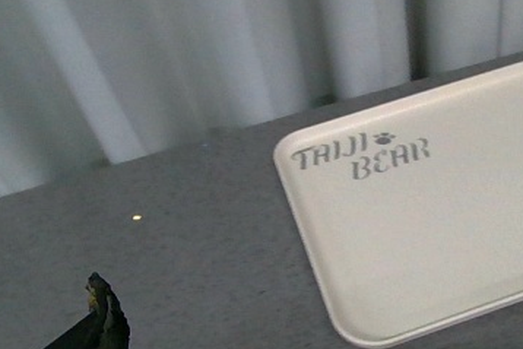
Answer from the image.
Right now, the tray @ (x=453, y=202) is 42.9cm from the gripper tips.
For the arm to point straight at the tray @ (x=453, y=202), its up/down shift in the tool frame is 18.9cm down.
